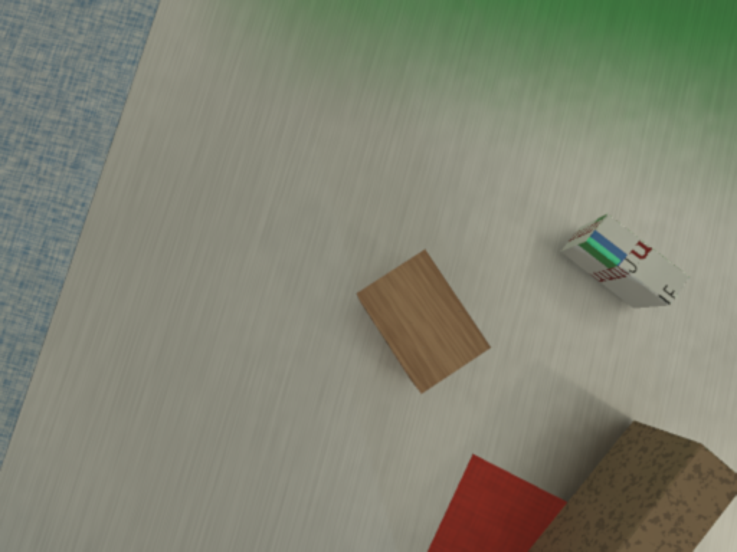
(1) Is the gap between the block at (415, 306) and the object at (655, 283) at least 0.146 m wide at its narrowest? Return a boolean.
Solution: false
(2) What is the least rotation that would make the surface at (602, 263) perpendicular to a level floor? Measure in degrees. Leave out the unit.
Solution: 1
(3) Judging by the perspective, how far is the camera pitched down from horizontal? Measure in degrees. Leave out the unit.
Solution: 84
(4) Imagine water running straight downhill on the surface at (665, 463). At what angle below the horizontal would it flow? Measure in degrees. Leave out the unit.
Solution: 90
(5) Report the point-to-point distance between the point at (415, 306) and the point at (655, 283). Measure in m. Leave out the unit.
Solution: 0.128
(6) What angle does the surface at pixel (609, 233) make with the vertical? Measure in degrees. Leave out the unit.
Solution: 90
